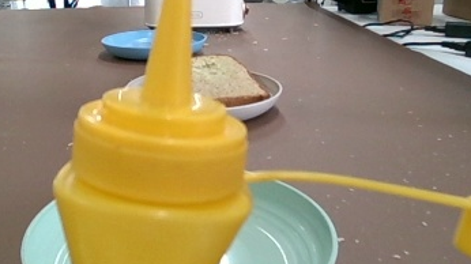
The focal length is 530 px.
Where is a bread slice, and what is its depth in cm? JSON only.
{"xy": [219, 76], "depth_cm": 70.0}
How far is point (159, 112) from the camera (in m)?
0.108
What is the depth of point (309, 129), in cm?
59.0
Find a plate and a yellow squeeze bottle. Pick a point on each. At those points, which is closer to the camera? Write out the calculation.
Plate: at (281, 259), depth: about 33.5 cm
Yellow squeeze bottle: at (153, 198), depth: about 10.2 cm
Comparison: 10.2 < 33.5
Closer: yellow squeeze bottle
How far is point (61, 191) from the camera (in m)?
0.107
